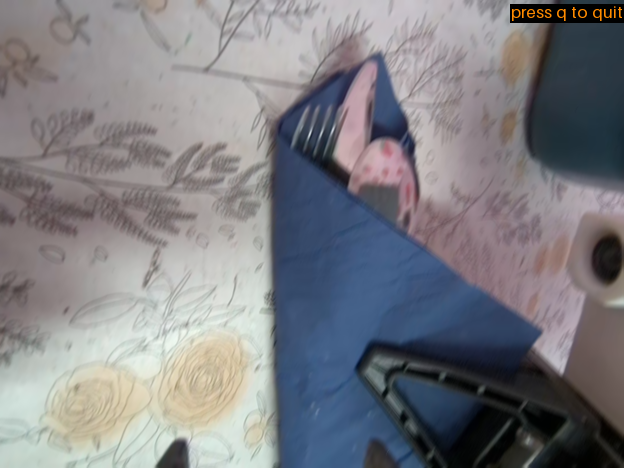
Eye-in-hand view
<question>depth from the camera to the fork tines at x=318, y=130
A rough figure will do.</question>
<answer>Roughly 15 centimeters</answer>
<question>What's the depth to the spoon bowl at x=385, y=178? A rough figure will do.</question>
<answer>Roughly 16 centimeters</answer>
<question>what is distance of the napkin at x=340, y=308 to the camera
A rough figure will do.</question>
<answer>Roughly 16 centimeters</answer>
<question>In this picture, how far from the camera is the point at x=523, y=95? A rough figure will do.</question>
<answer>Roughly 27 centimeters</answer>
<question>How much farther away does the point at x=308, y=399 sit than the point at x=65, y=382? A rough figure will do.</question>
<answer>Roughly 6 centimeters</answer>
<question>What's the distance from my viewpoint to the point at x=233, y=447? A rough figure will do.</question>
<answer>Roughly 17 centimeters</answer>
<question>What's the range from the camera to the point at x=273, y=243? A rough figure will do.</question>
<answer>Roughly 16 centimeters</answer>
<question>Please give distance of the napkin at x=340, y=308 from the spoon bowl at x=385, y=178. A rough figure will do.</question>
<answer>Roughly 5 centimeters</answer>
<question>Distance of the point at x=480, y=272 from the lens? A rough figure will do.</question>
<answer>Roughly 29 centimeters</answer>
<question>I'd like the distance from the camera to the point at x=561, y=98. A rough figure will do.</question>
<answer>Roughly 26 centimeters</answer>
